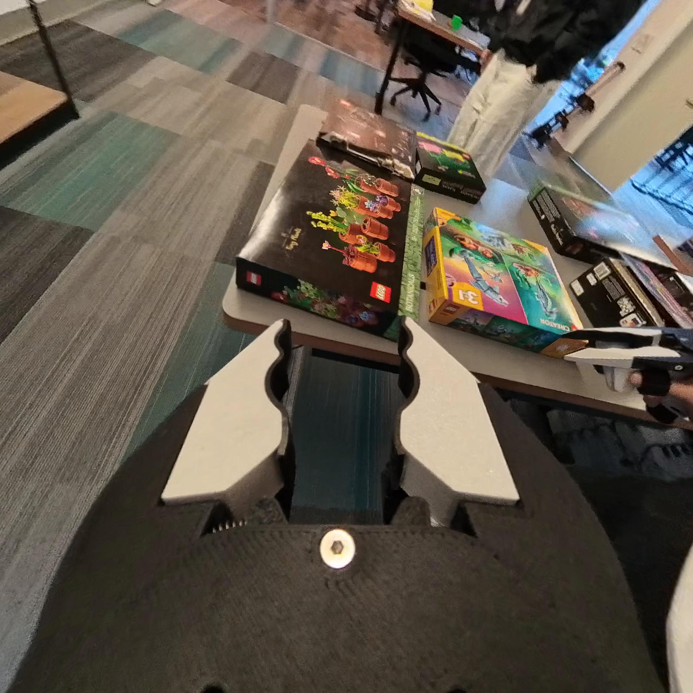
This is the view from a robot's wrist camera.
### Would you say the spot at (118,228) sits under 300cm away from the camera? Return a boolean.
true

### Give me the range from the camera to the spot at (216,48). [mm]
That's 2435mm.

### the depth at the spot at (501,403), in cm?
I'd say 8cm.

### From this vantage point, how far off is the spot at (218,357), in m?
1.08m, roughly.

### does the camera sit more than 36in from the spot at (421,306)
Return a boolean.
false

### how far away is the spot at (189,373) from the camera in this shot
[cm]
Roughly 102cm from the viewpoint.

